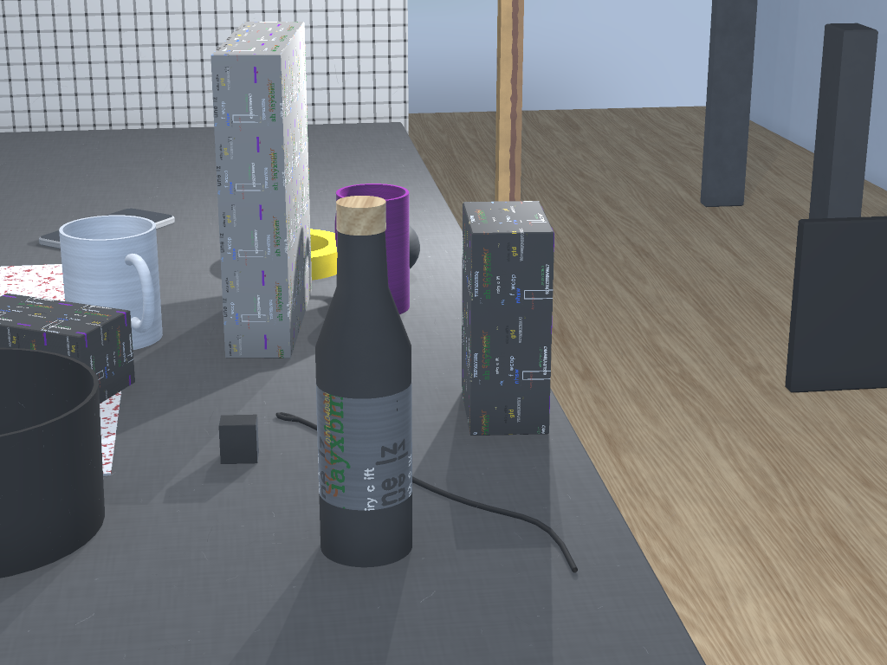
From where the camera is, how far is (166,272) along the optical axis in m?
1.573

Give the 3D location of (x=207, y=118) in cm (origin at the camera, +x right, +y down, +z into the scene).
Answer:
(-34.9, -31.7, 226.2)

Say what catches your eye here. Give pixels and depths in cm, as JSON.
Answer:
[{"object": "box", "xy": [507, 317], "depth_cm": 114.1}]

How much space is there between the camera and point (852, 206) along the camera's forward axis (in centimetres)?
365.0

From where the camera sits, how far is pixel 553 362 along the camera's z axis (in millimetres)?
3274

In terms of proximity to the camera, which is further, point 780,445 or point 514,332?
point 780,445

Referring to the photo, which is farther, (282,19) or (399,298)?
(282,19)

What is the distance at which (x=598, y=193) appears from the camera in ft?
15.333

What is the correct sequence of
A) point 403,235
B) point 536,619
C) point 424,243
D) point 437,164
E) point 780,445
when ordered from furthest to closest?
point 437,164 > point 780,445 > point 424,243 > point 403,235 > point 536,619

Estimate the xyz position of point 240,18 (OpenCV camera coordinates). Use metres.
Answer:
(-0.295, -0.456, 2.222)

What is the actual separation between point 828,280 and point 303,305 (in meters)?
1.834

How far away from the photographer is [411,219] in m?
1.772

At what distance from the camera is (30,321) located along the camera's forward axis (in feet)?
4.008

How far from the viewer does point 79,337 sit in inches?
46.78

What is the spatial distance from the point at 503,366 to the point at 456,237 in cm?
56.2

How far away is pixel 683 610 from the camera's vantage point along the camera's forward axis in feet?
7.461

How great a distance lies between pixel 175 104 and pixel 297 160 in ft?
3.054

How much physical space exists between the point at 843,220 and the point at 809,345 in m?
0.260
